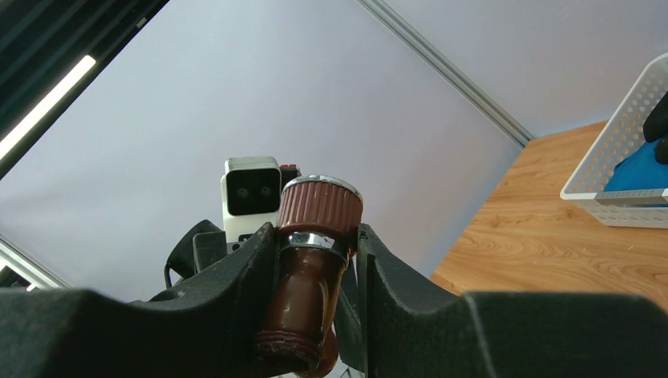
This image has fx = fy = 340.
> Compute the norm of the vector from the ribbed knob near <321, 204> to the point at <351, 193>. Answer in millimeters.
Estimated: 16 millimeters.
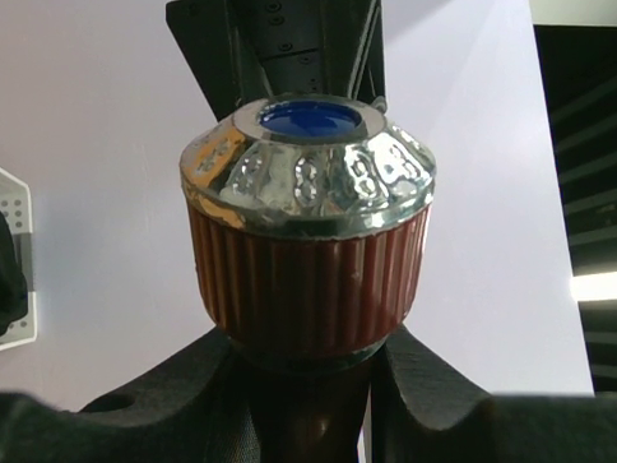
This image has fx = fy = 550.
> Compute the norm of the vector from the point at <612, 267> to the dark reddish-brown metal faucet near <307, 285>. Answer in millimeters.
Estimated: 2653 millimeters.
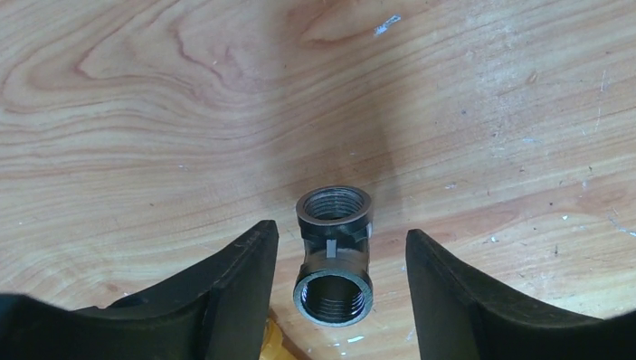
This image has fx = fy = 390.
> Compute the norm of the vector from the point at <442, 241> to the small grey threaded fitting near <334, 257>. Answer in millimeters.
Estimated: 63 millimeters.
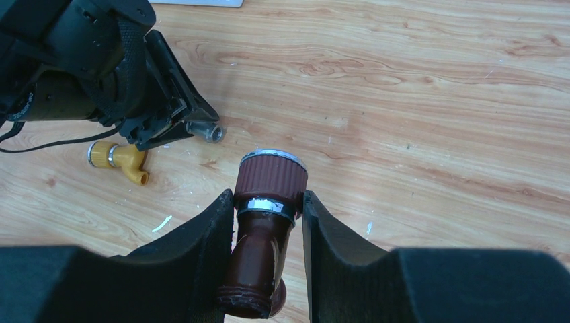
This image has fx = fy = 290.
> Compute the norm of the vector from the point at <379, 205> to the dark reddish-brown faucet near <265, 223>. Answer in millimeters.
Estimated: 234 millimeters.
